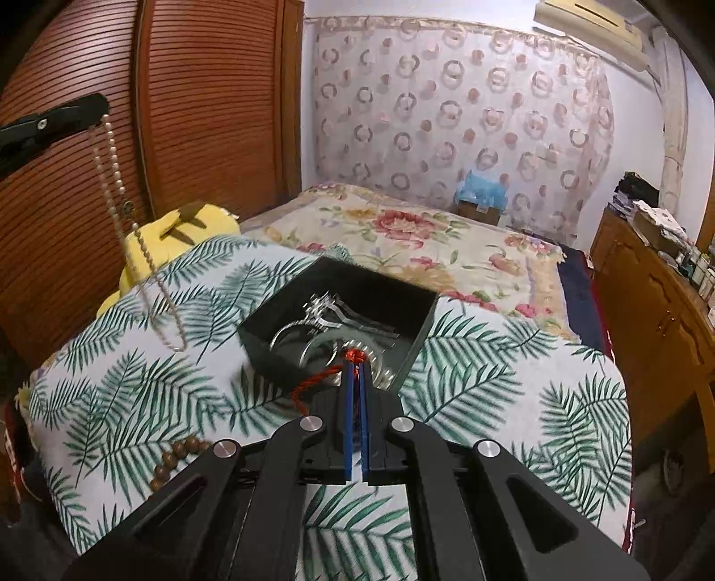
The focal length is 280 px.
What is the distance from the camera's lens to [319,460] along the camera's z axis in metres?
0.067

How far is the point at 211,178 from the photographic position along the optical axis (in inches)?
34.85

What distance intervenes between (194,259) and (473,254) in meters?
0.950

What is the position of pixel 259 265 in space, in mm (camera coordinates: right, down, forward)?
(-137, -52, 372)

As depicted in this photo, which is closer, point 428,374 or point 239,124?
point 428,374

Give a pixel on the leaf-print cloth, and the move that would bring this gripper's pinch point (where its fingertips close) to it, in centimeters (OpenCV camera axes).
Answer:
(514, 389), offset (14.9, 4.7, 9.2)

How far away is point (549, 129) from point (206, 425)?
2169 mm

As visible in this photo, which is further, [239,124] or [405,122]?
[405,122]

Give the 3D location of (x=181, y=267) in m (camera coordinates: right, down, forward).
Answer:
(-0.277, -0.053, 0.371)

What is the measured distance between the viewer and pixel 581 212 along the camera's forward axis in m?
1.412

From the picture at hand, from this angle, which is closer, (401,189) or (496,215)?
(496,215)

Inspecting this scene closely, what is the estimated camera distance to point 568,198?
1.410m

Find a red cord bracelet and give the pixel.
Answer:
(355, 356)

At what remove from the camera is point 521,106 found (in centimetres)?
124.2

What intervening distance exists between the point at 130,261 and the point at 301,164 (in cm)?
201.6

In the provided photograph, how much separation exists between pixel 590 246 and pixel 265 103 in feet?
7.605

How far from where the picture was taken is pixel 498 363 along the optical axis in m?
0.246

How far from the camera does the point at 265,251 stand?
39.3 cm

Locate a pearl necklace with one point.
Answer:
[142,245]

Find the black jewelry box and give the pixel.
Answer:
(286, 349)

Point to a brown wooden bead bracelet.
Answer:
(177,456)

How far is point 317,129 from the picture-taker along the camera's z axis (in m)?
1.932
